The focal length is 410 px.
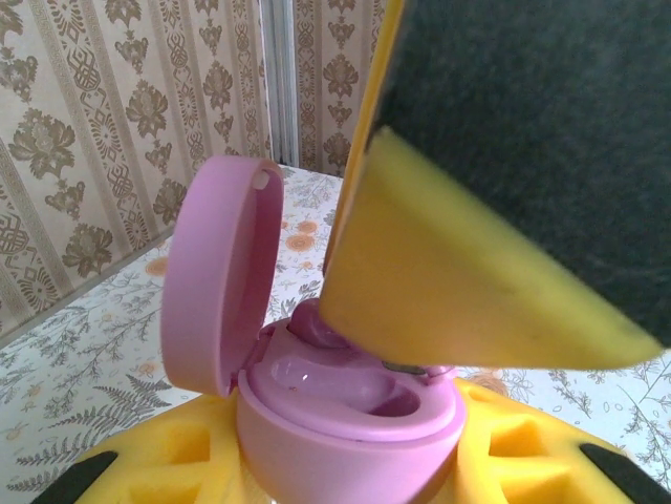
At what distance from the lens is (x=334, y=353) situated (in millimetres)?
73

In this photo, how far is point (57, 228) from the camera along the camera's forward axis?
1.533ft

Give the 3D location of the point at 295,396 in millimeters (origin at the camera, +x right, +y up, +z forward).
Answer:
(-7, -22, 64)

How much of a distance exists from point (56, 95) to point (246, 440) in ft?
1.65

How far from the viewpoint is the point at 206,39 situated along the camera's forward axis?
591 millimetres

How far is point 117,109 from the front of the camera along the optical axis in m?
0.50

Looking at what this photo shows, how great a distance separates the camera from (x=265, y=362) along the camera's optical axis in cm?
7.2

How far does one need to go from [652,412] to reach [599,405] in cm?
4.5

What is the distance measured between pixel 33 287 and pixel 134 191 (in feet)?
0.55

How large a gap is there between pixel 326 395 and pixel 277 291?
422 mm

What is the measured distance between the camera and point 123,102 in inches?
19.69

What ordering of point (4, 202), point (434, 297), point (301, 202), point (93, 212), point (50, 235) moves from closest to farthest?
point (434, 297) < point (4, 202) < point (50, 235) < point (93, 212) < point (301, 202)

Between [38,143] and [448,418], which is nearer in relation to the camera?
[448,418]

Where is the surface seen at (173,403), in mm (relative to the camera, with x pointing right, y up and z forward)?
(-147, -134, 360)

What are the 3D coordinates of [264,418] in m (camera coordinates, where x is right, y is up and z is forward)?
(-0.011, -0.025, 0.061)

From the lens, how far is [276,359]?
0.07 meters

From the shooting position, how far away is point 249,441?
0.06 metres

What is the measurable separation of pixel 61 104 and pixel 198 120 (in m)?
0.21

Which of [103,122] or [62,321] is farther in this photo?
[103,122]

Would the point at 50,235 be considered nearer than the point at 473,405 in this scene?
No

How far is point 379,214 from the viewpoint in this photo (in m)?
0.04

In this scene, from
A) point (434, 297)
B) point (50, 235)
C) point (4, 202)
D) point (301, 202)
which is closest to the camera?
point (434, 297)

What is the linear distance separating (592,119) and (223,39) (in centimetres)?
70.0
